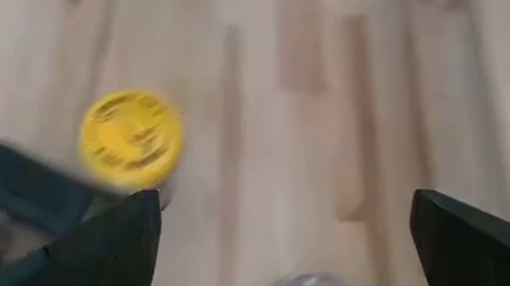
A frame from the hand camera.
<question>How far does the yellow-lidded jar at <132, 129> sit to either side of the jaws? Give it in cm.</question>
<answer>6.5 centimeters to the left</answer>
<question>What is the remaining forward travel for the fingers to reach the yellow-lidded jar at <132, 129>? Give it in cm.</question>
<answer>approximately 10.3 centimeters</answer>
